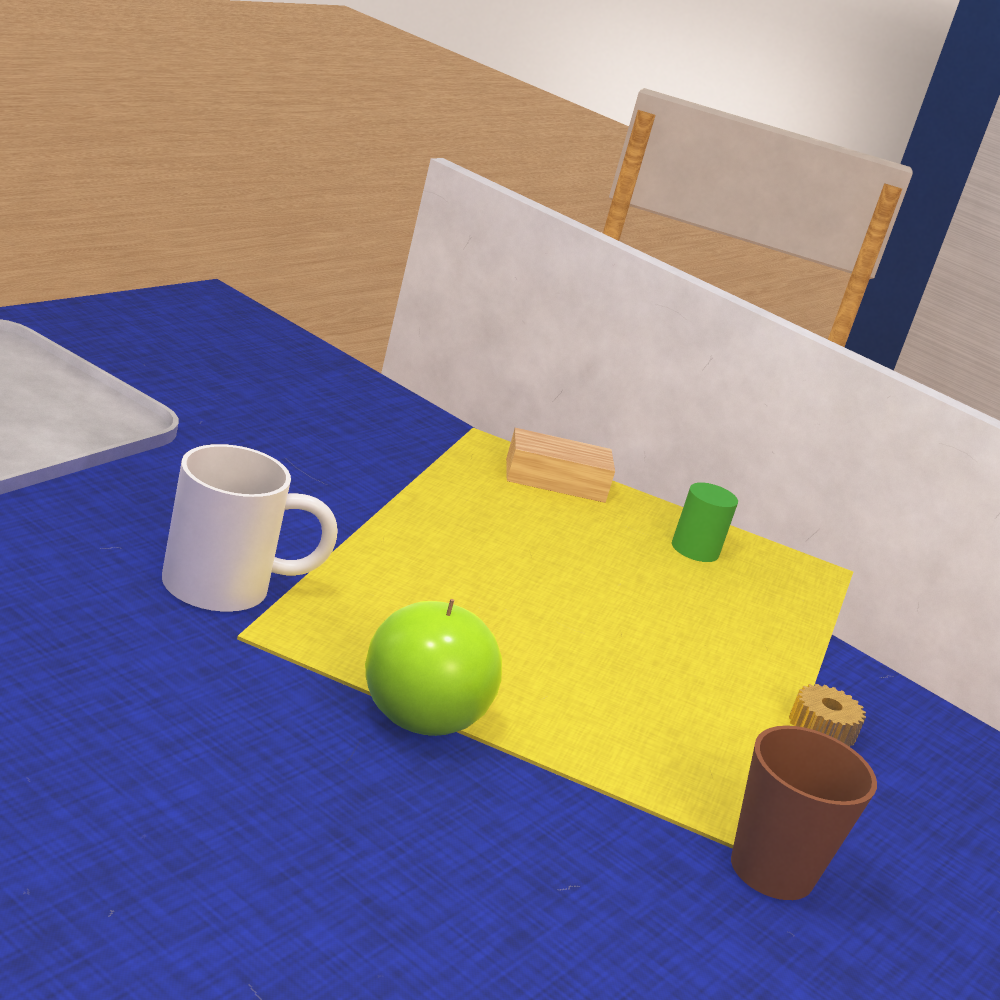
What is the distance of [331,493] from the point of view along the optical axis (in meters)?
1.192

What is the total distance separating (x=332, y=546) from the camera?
1025 mm

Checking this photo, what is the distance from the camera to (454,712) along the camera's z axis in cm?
90.7

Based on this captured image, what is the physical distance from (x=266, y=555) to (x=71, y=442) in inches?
9.27

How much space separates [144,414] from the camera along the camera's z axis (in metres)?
1.225

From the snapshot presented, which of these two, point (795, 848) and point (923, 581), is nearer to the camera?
point (795, 848)

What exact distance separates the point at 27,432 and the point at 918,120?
2.631m

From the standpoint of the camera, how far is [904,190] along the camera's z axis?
2333 millimetres

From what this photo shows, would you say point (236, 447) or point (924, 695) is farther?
point (924, 695)

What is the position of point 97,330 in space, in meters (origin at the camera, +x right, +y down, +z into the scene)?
(-0.343, -0.145, 1.352)

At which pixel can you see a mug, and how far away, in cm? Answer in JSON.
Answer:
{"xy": [234, 528], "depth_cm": 97.9}

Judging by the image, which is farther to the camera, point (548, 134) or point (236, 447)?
point (548, 134)

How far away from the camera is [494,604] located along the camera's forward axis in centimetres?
109.9

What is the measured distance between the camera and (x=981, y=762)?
1.076m

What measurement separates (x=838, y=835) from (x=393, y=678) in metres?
0.261

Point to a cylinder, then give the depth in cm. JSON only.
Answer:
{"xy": [704, 522], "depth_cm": 122.2}

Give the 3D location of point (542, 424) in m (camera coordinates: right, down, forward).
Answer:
(0.045, -0.081, 1.694)

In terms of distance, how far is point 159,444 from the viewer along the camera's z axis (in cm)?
118.9

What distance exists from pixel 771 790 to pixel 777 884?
61 millimetres
